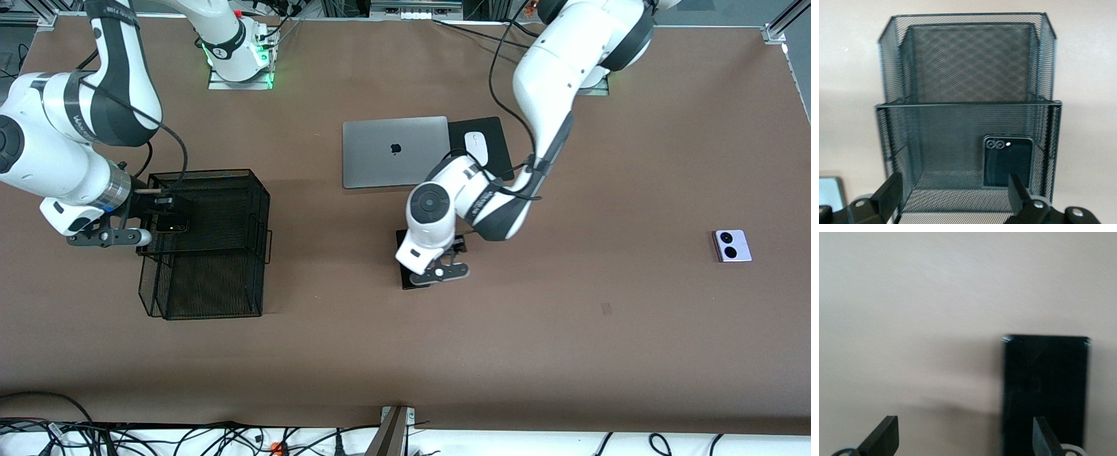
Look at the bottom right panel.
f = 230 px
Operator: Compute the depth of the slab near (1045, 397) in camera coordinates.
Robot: I'd say 173 millimeters.
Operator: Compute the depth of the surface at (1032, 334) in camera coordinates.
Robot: I'd say 190 millimeters.
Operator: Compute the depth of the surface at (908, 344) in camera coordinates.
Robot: I'd say 207 millimeters.
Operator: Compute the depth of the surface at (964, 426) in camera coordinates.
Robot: I'd say 211 millimeters.
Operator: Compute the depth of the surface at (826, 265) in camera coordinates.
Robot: I'd say 208 millimeters.
